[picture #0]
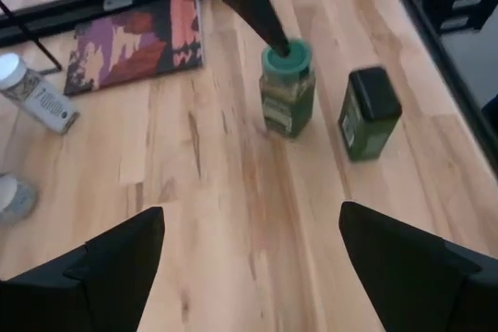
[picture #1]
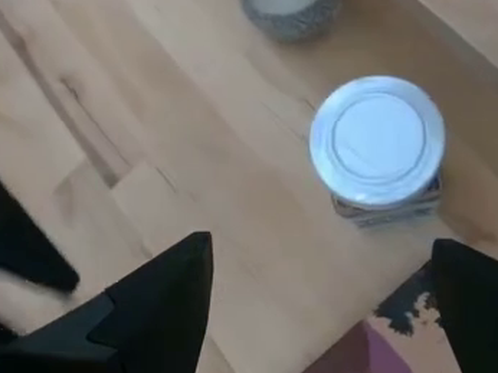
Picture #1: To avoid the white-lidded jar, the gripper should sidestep left.
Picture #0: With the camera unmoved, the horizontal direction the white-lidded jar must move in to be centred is right.
